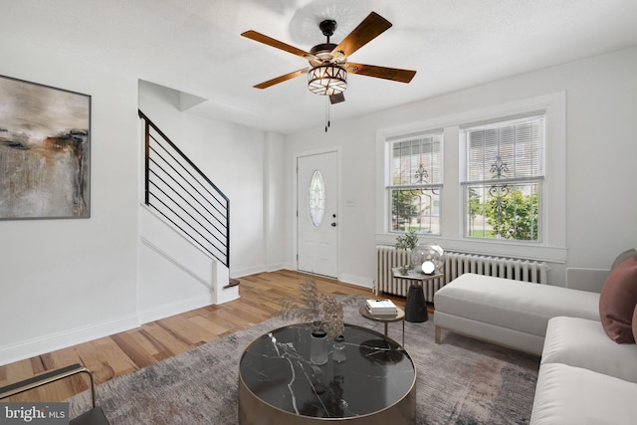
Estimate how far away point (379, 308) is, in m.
2.21
